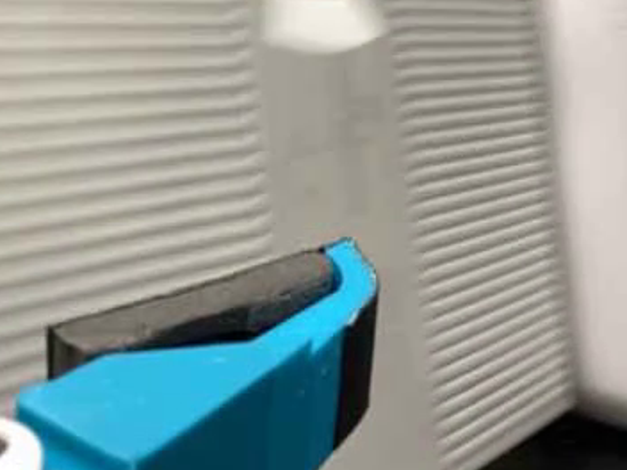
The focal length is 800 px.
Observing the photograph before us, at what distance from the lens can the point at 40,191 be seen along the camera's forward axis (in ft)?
0.705

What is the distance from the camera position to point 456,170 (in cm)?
33.4

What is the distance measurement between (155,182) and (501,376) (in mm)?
195

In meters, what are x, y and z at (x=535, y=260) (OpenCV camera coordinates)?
(0.100, 0.011, 0.378)

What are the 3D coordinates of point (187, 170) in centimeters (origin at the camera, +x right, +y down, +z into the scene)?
(-3.9, -2.0, 24.5)

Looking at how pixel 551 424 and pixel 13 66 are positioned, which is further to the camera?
pixel 551 424

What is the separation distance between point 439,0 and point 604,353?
19.7 cm

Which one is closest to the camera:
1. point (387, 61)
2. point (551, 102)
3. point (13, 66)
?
point (13, 66)

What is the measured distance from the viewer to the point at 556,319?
0.395 metres

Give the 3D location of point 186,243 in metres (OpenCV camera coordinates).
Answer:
(-0.039, 0.003, 0.248)

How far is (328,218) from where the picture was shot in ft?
0.931

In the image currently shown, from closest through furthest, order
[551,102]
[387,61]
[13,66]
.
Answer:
[13,66] → [387,61] → [551,102]

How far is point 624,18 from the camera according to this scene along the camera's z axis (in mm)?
359

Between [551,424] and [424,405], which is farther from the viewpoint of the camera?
[551,424]

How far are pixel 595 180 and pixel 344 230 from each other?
0.160m

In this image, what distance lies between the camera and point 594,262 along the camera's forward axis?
1.326 feet

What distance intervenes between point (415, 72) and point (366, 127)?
0.121 ft

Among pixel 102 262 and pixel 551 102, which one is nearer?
pixel 102 262

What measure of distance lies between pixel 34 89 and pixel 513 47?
0.226 metres

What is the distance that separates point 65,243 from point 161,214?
0.032m

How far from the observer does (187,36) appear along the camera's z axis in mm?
242

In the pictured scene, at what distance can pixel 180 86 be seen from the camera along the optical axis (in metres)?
0.241

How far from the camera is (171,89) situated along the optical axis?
0.239 metres
